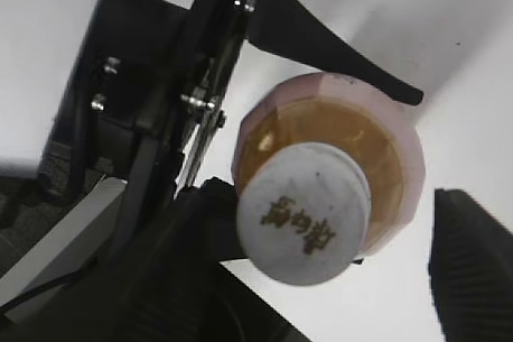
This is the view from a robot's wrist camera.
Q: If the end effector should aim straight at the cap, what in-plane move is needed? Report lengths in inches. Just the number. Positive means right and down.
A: [-0.2, -0.3]
